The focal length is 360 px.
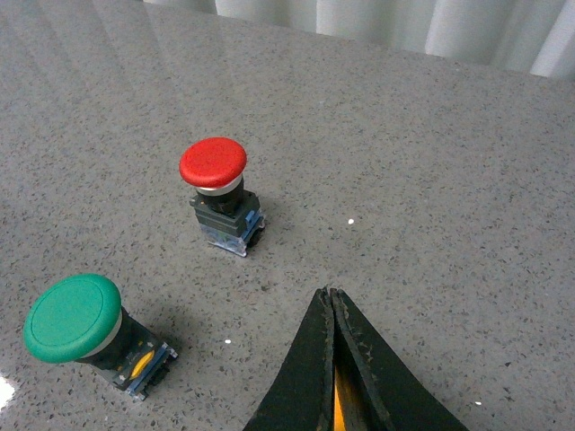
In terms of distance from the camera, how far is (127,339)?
17.1 centimetres

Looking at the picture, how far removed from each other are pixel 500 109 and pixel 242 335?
1.056 ft

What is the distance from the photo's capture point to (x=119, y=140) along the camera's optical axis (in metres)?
0.35

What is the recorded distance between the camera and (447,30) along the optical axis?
0.40 m

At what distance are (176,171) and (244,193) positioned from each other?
110 mm

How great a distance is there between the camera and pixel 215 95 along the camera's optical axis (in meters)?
0.39

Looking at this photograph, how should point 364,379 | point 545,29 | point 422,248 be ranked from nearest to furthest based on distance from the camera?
1. point 364,379
2. point 422,248
3. point 545,29

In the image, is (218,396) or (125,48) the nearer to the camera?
(218,396)

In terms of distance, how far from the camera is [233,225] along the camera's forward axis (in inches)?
8.82

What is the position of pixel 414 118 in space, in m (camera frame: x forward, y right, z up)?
(0.344, 0.122, 0.097)

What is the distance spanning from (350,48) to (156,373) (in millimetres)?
410

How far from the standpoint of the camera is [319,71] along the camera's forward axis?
1.332 ft

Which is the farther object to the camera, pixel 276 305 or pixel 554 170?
pixel 554 170

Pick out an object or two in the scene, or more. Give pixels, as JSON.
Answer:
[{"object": "yellow cap", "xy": [336, 406]}]

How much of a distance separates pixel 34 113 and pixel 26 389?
306 millimetres

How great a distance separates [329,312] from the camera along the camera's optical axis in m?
0.09

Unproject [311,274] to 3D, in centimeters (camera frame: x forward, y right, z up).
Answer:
(24.5, 1.6, -3.7)

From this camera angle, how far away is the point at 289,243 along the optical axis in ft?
0.86
